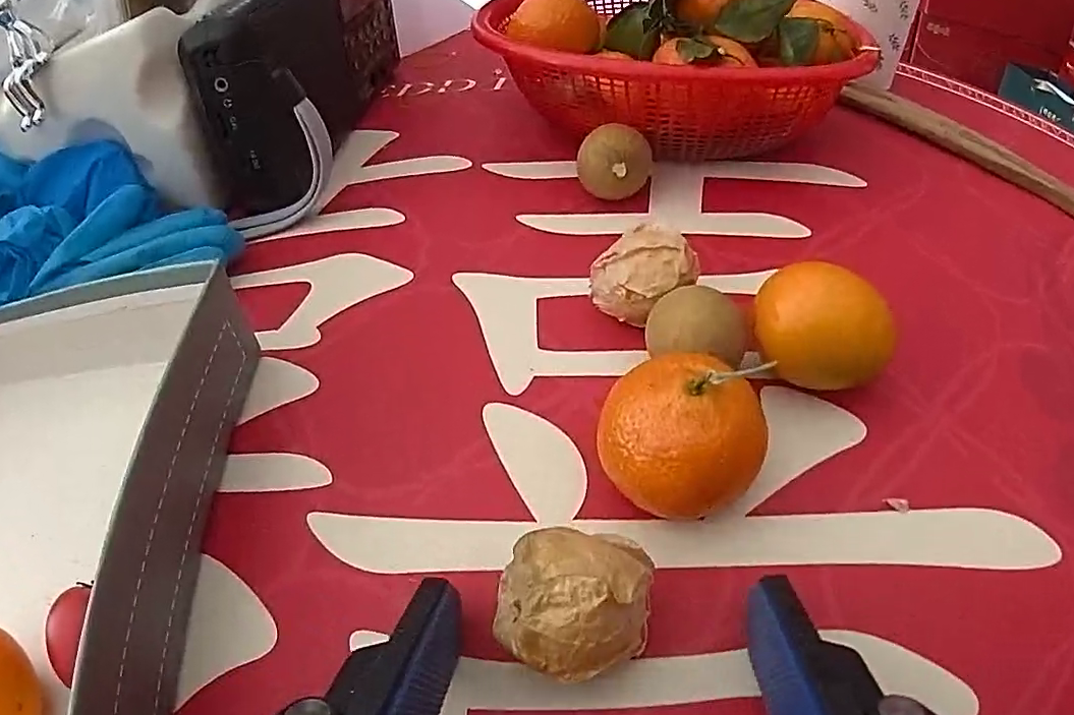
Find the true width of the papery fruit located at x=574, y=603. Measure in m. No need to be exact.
I'd estimate 0.03 metres.

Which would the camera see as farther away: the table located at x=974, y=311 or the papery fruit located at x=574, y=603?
That would be the table.

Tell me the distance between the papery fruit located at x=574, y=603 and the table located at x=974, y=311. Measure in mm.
Best guess: 165 millimetres.

